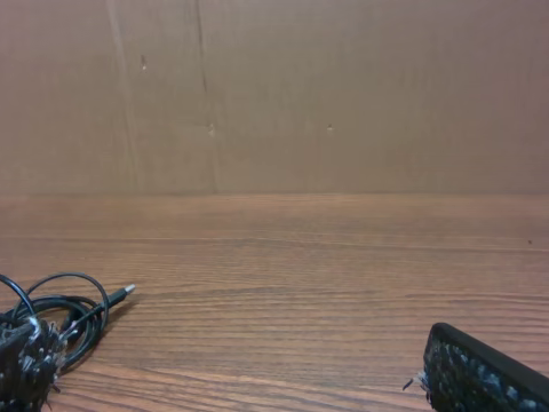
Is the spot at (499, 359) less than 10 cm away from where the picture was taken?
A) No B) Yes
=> B) Yes
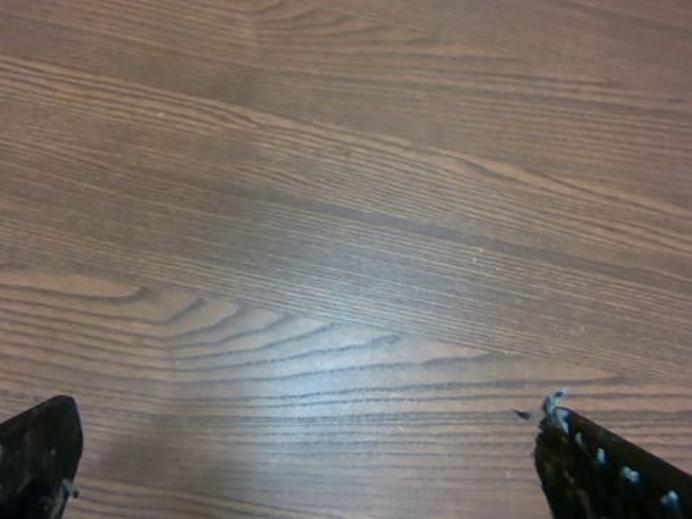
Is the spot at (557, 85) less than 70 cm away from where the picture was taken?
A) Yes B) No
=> A) Yes
